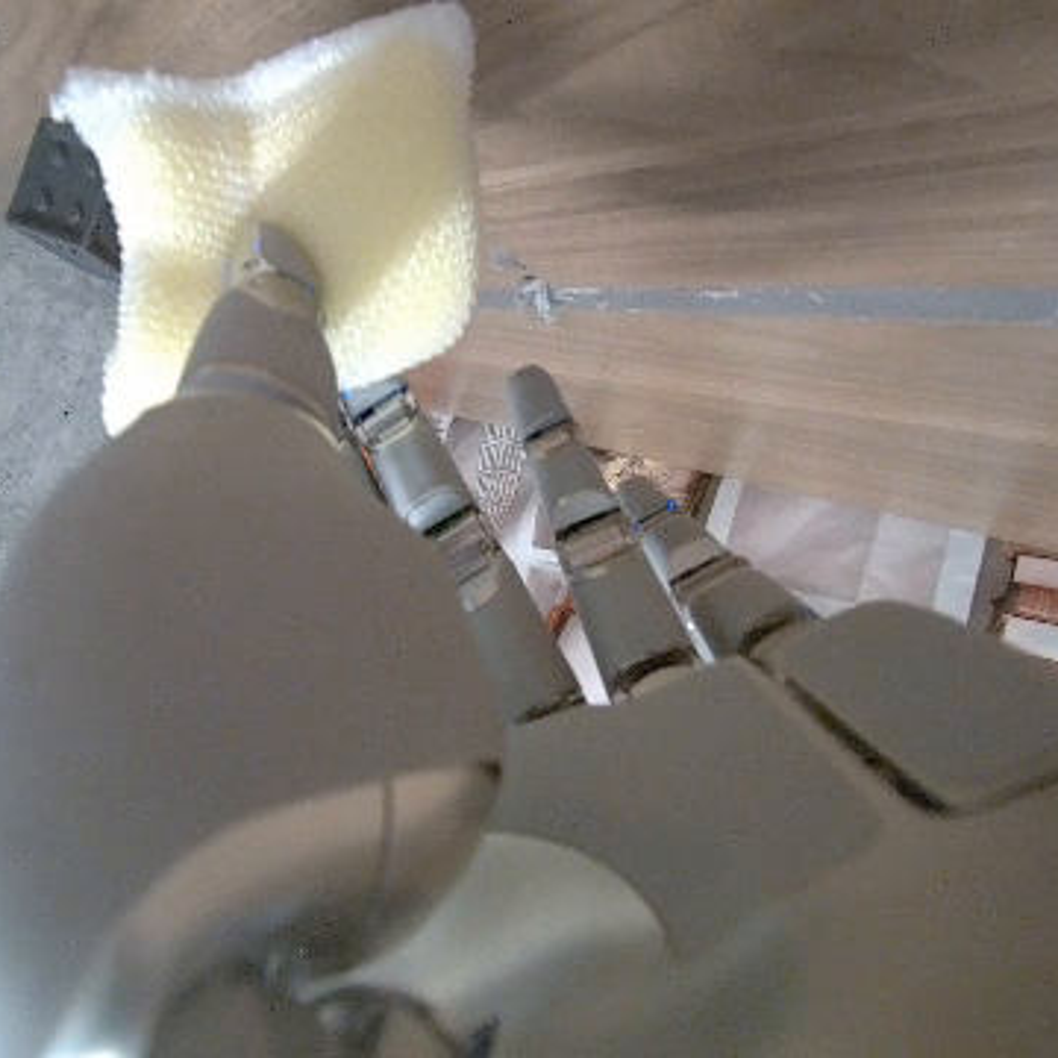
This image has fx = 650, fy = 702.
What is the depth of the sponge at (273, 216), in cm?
12.6
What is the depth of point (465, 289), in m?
0.138
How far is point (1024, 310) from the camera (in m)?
0.176
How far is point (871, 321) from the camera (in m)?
0.212
